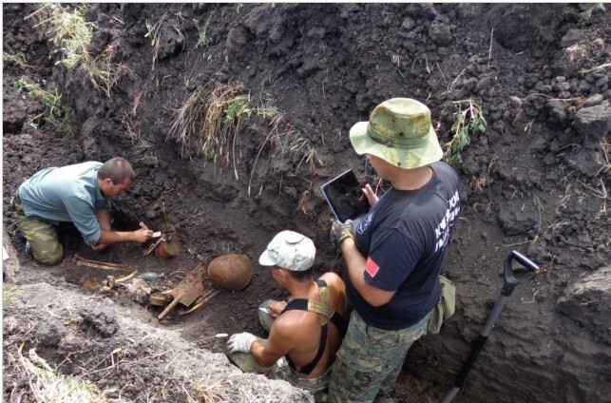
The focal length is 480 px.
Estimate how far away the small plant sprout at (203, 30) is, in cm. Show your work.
Edges: (208, 16), (202, 47)
Physical span ≈ 29.3 cm
Apparent span = √((208 − 202)² + (47 − 16)²) = 32 px
Depth = focal length × physical span / apparent span = 480 × 29.3 / 32 = 439.5 cm
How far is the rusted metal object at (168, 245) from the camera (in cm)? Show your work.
Edges: (155, 248), (182, 248)
Physical span ≈ 25.0 cm
Apparent span = 182 − 155 = 27 px
Depth = focal length × physical span / apparent span = 480 × 25.0 / 27 = 444.4 cm
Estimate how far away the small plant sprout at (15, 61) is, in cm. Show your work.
Edges: (2, 56), (31, 66)
Physical span ≈ 34.0 cm
Apparent span = √((31 − 2)² + (66 − 56)²) = 31 px
Depth = focal length × physical span / apparent span = 480 × 34.0 / 31 = 526.5 cm
